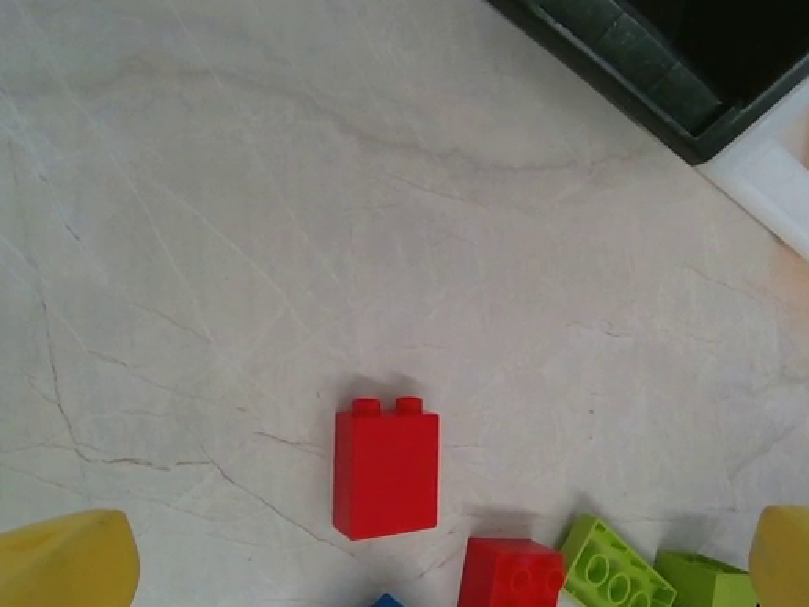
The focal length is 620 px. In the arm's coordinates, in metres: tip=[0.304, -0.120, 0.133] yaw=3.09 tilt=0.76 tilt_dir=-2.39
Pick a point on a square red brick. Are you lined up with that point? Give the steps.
Square red brick: pixel (509, 588)
Where the gripper would land, going straight down: (234, 444)
Gap right in the image ≈ 0.090 m
Gap up in the image ≈ -0.055 m
Image right, in the arm's axes = (cos(yaw), sin(yaw)) = (cos(3.09), sin(3.09)) = (-0.999, 0.052)
Image up, in the arm's axes = (-sin(yaw), cos(yaw)) = (-0.052, -0.999)
Move = gap right × image right + gap up × image up = 0.090 × (-0.999, 0.052) + (-0.055) × (-0.052, -0.999) = (-0.087, 0.060) m
New position = tip + move = (0.304, -0.120) + (-0.087, 0.060) = (0.217, -0.060) m
Length of the move = √((-0.087)² + 0.060²) = 0.106 m
Lined up (within 0.02 m)? 0.106 ≥ 0.02, so no
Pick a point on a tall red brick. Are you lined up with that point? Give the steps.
Tall red brick: pixel (387, 469)
Where the gripper would land, going straight down: (234, 444)
Gap right in the image ≈ 0.045 m
Gap up in the image ≈ -0.010 m
Image right, in the arm's axes = (cos(yaw), sin(yaw)) = (cos(3.09), sin(3.09)) = (-0.999, 0.052)
Image up, in the arm's axes = (-sin(yaw), cos(yaw)) = (-0.052, -0.999)
Move = gap right × image right + gap up × image up = 0.045 × (-0.999, 0.052) + (-0.010) × (-0.052, -0.999) = (-0.044, 0.012) m
New position = tip + move = (0.304, -0.120) + (-0.044, 0.012) = (0.260, -0.108) m
Length of the move = √((-0.044)² + 0.012²) = 0.046 m
Lined up (within 0.02 m)? 0.046 ≥ 0.02, so no
